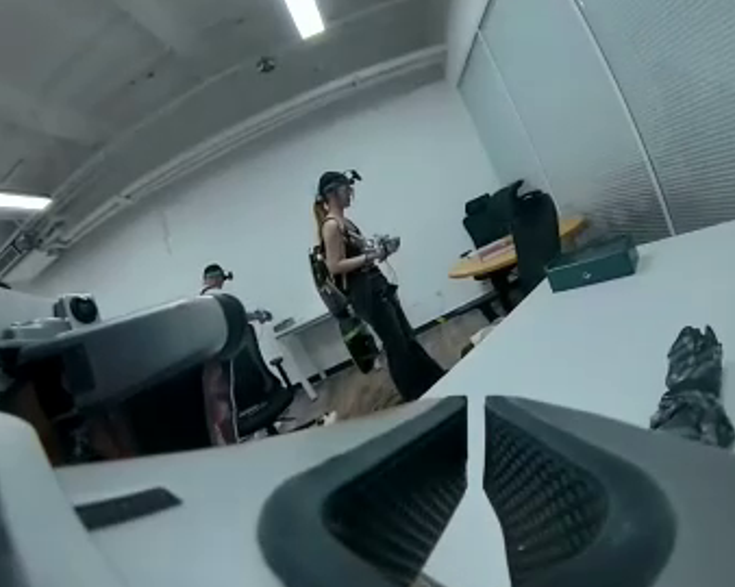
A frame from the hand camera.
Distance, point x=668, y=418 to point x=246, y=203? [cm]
388
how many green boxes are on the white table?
There is one green box on the table.
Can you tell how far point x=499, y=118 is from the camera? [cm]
232
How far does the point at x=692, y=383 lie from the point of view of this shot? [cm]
23
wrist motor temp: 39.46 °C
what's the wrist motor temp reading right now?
39.46 °C
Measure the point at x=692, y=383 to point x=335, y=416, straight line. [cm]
265
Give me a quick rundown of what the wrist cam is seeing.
It's a tilted view of an office-like room with pale walls, white tabletops and dark chairs. People wearing headgear are in the background, one of them standing and holding something in front of them. The dark gripper fingers are at the bottom of the frame.
